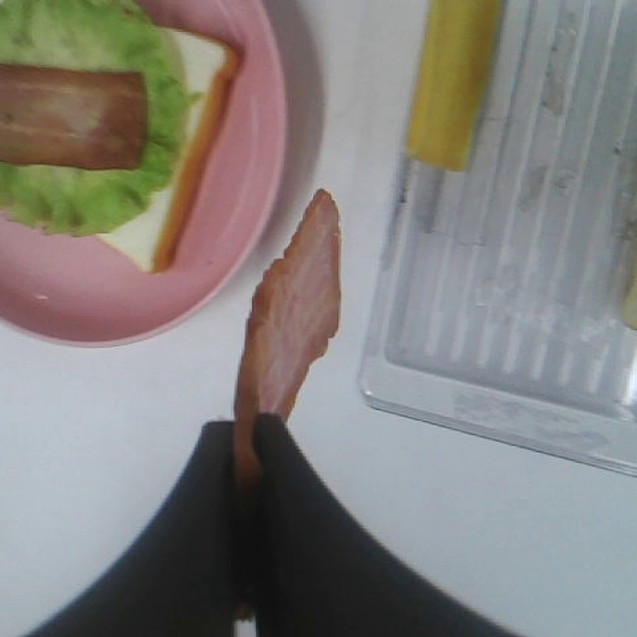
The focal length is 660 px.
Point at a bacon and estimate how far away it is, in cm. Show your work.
Position in the image: (11, 113)
Edge pixels: (29, 163), (35, 68)
Size in pixels = √((35 - 29)² + (163 - 68)²) = 95 px
True size ≈ 4.2 cm
Depth = focal length × true size / size in pixels = 660 × 4.2 / 95 = 29.2 cm
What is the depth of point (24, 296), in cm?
33.7
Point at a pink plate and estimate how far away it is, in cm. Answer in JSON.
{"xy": [67, 288], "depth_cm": 33.8}
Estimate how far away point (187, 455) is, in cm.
34.3
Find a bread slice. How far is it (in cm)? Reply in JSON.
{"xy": [146, 239], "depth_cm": 30.4}
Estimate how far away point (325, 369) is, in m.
0.316
